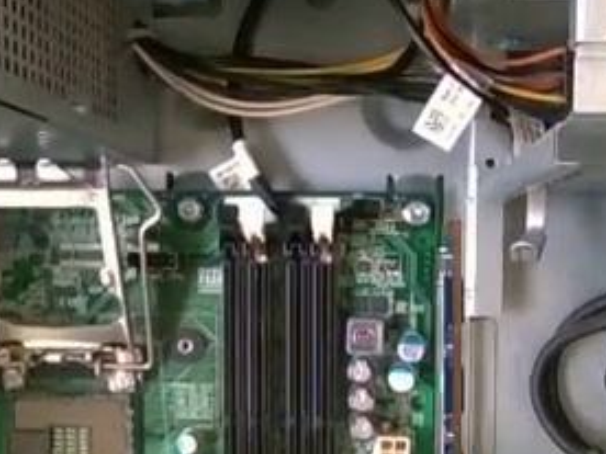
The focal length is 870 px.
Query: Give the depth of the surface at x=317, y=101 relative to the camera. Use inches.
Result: 11.3 inches
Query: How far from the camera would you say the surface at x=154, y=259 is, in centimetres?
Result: 27.7 centimetres
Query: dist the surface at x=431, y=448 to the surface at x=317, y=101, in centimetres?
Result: 11.8 centimetres
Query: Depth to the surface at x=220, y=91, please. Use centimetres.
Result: 27.9 centimetres
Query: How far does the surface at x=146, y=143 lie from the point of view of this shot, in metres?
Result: 0.283 metres
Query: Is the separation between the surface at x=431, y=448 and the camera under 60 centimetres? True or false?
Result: True
